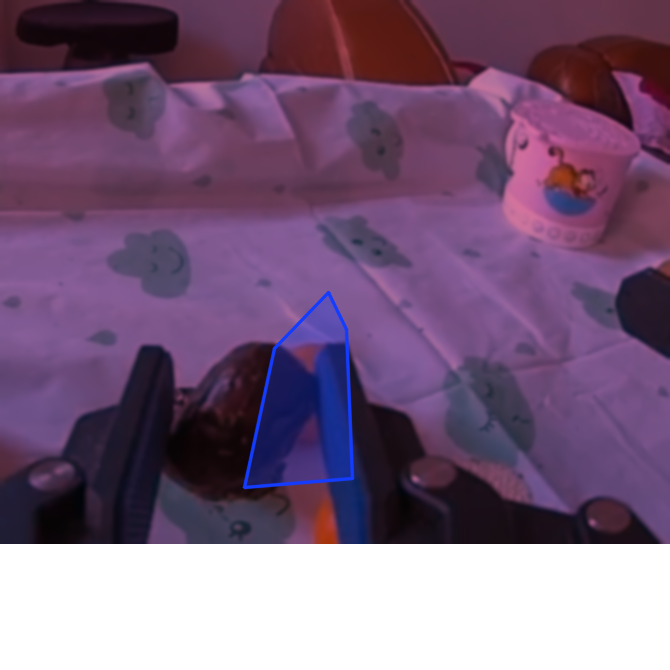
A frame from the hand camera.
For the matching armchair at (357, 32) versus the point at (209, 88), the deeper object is the matching armchair at (357, 32).
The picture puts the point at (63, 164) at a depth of 32.9 centimeters.
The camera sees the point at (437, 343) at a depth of 28.4 centimeters.
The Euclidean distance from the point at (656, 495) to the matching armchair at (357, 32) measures 126.2 centimeters.
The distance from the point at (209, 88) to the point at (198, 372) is 24.6 centimeters.
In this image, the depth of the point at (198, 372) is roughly 23.8 centimeters.
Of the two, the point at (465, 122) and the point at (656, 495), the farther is the point at (465, 122).
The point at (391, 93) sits 46.4 centimeters from the camera.
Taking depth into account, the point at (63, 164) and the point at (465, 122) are 32.3 centimeters apart.
